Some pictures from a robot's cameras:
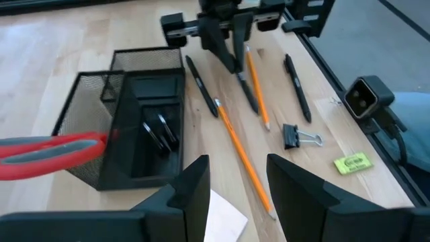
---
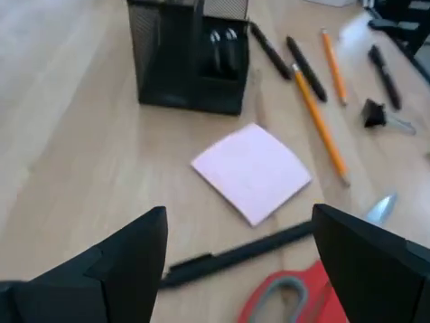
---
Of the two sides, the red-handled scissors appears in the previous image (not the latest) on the left.
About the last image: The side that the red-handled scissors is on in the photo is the right.
